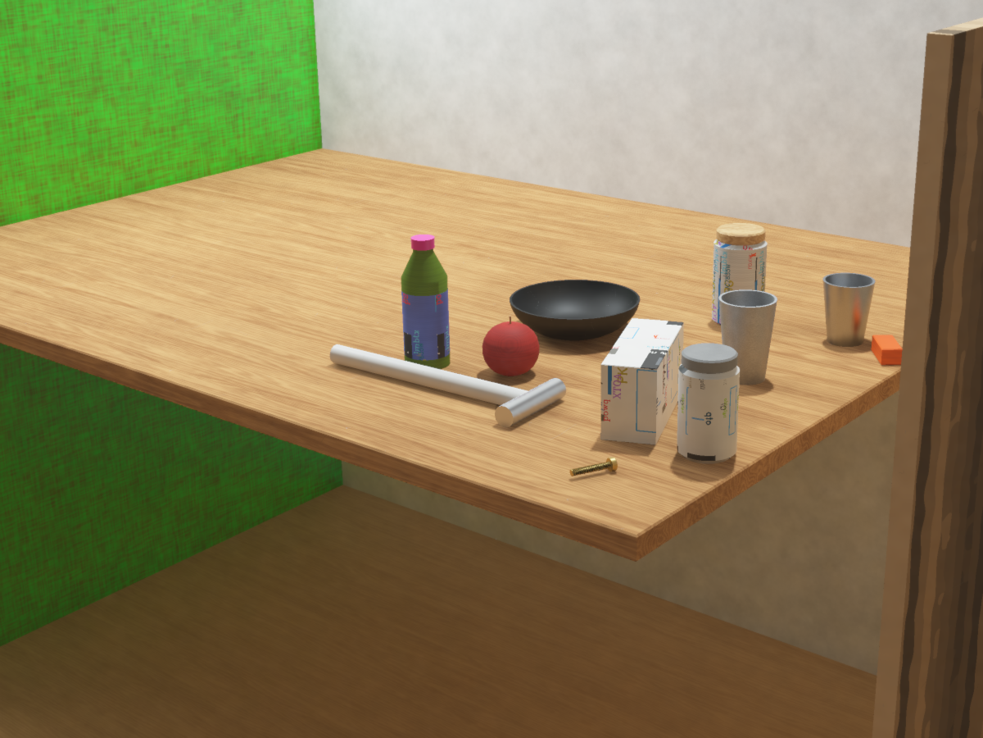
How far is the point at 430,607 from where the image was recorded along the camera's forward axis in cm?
297.5

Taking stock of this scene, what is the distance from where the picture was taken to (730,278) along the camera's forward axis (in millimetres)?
2042

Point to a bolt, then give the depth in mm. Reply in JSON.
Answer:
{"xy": [595, 467], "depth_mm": 1621}

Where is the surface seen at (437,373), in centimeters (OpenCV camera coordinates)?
(-6.6, 0.6, 186.3)

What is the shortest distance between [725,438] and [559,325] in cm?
40.8

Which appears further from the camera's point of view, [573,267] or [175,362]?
[573,267]

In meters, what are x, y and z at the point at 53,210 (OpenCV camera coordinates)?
(-0.803, -0.291, 2.758)

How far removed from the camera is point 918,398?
4.048 ft

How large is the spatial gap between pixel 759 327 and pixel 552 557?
4.601ft

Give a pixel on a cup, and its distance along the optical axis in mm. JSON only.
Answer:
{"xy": [847, 307], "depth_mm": 1966}

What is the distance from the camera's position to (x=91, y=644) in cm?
286.7

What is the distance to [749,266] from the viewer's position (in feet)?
6.669

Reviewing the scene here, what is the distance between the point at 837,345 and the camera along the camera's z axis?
1995 mm

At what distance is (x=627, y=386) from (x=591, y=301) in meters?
0.462

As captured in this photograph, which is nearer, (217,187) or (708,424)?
(708,424)

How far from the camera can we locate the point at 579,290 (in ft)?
7.018

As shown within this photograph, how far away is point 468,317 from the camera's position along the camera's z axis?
2.141 metres

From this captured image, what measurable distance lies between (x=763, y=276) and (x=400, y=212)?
86.3 cm

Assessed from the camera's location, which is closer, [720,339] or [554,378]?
[554,378]
